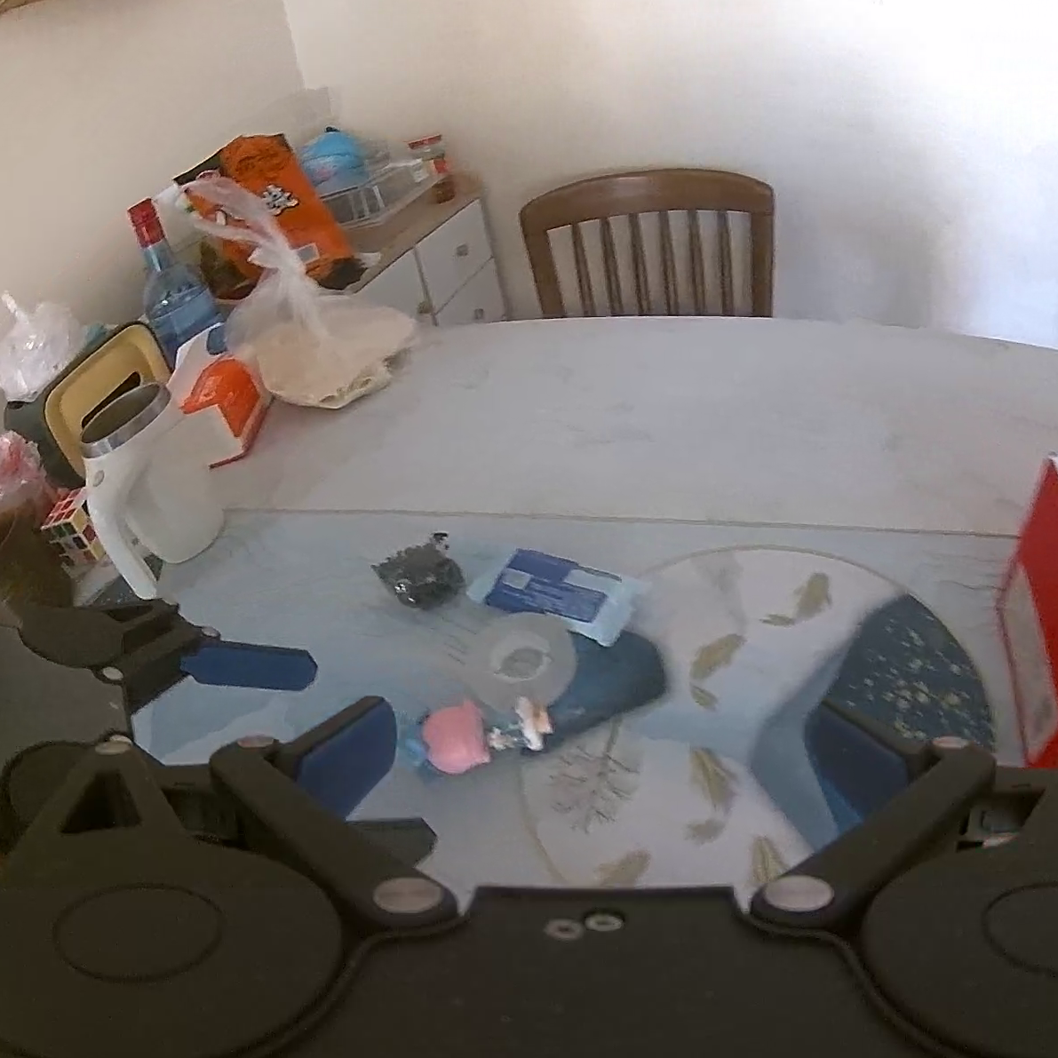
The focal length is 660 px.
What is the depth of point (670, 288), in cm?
115.7
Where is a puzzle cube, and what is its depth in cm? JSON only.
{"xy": [75, 526], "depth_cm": 46.0}
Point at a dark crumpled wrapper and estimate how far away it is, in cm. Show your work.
Location: (421, 574)
Edge pixels: (389, 593), (454, 561)
Apparent span = sqrt((454 - 389)^2 + (593 - 561)^2) = 72 px
Real span: about 4.4 cm
Depth = focal length * real span / apparent span = 660 * 4.4 / 72 = 40.3 cm
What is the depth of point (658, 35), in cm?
86.7
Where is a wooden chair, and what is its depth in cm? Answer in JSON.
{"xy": [647, 241], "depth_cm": 110.4}
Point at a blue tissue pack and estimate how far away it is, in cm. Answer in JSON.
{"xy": [562, 592], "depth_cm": 36.9}
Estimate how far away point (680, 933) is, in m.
0.052
